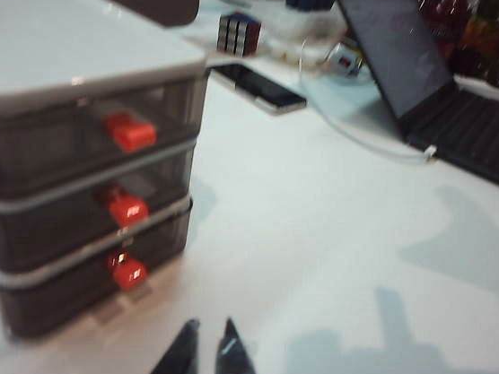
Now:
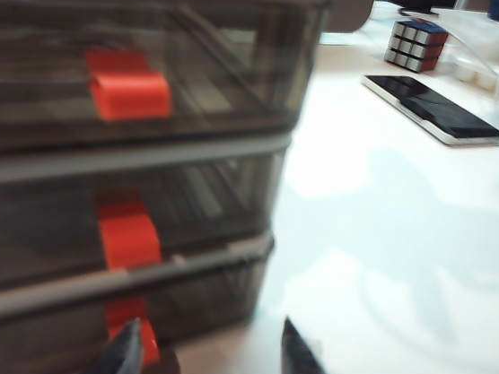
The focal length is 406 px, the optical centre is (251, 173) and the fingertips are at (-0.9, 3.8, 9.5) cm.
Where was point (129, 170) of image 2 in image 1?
[124, 173]
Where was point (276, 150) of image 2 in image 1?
[190, 147]
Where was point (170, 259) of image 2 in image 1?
[142, 220]
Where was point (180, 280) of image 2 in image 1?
[147, 232]
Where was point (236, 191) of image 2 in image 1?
[162, 174]
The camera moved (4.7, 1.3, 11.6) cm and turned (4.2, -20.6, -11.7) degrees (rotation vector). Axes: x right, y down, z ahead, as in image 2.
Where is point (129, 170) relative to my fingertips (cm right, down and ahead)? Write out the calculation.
In image 1: (124, 173)
Lens distortion: small
Without the rotation = (124, 173) rotated by (-4.2, 20.6, 11.7) degrees = (272, 192)
Parallax in x = 272 − 129 = 143 px
Pixels from centre = 272 − 251 = 21 px
Depth = (focal length × move right − pixels from centre × move ahead) / parallax = (406 × 4.7 − 21 × 11.6) / 143 = (1908.2 − 243.6) / 143 = 1664.6 / 143 = 11.6 cm
Right of the camera = (x − centre x) × depth / focal length = (129 − 251) × 11.6 / 406 = -3.5 cm
Down from the camera = (y − centre y) × depth / focal length = (170 − 173) × 11.6 / 406 = -0.1 cm
Offset = (right, down, depth) − fingertips = (-3.5, -0.1, 11.6) − (-0.9, 3.8, 9.5) = (-2.6, -3.9, 2.1) cm
Would the fingertips close on that exact spot? no
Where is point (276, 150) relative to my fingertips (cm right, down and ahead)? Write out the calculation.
In image 1: (190, 147)
Lens distortion: small
Without the rotation = (190, 147) rotated by (-4.2, 20.6, 11.7) degrees = (340, 180)
Parallax in x = 340 − 276 = 64 px
Pixels from centre = 340 − 251 = 89 px
Depth = (focal length × move right − pixels from centre × move ahead) / parallax = (406 × 4.7 − 89 × 11.6) / 64 = (1908.2 − 1032.4) / 64 = 875.8 / 64 = 13.7 cm
Right of the camera = (x − centre x) × depth / focal length = (276 − 251) × 13.7 / 406 = 0.8 cm
Down from the camera = (y − centre y) × depth / focal length = (150 − 173) × 13.7 / 406 = -0.8 cm
Offset = (right, down, depth) − fingertips = (0.8, -0.8, 13.7) − (-0.9, 3.8, 9.5) = (1.7, -4.6, 4.2) cm
Would the fingertips close on that exact spot? no
